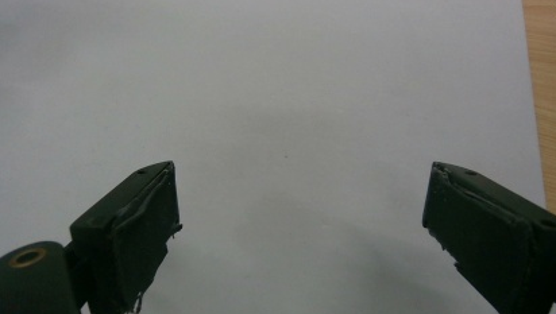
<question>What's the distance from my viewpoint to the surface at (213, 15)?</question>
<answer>about 8.4 inches</answer>
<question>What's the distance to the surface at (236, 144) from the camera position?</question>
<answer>about 5.8 inches</answer>
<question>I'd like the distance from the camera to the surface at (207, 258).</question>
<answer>about 4.6 inches</answer>
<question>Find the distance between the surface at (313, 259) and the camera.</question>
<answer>about 4.6 inches</answer>
